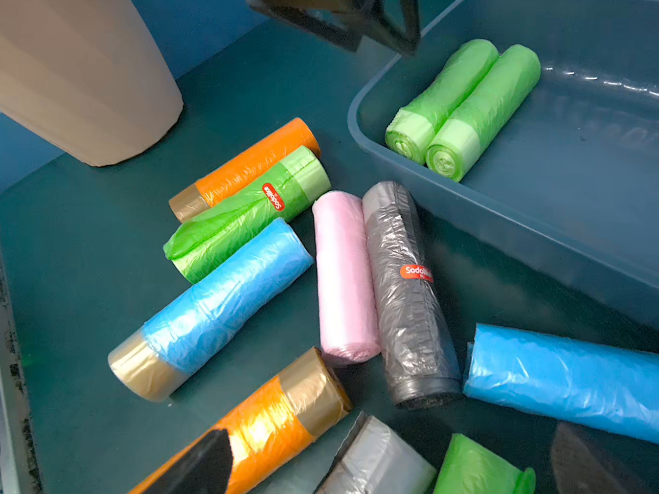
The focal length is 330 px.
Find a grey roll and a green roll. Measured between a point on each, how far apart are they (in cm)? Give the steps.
Grey roll: at (422, 370), depth ≈ 18.8 cm
Green roll: at (481, 116), depth ≈ 28.8 cm
Gap in the image plane ≈ 19.0 cm
Depth gap = 28.8 − 18.8 = 10.0 cm
Straight-line distance = √(gap in the image plane² + depth gap²) = √(19.0² + 10.0²) = 21.5 cm
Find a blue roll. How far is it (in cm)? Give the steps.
Position in the image: (190, 330)
Edge pixels: (191, 287), (233, 336)
Span in pixels = √((233 − 191)² + (336 − 287)²) = 65 px
Physical span ≈ 4.7 cm
Depth = focal length × physical span / span in pixels = 330 × 4.7 / 65 = 23.9 cm
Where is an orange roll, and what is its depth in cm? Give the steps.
Position in the image: (249, 165)
Edge pixels: (169, 204), (312, 134)
Span in pixels = √((312 − 169)² + (204 − 134)²) = 159 px
Physical span ≈ 15.1 cm
Depth = focal length × physical span / span in pixels = 330 × 15.1 / 159 = 31.3 cm
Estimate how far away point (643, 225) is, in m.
0.26
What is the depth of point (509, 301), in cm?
24.6
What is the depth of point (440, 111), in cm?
30.2
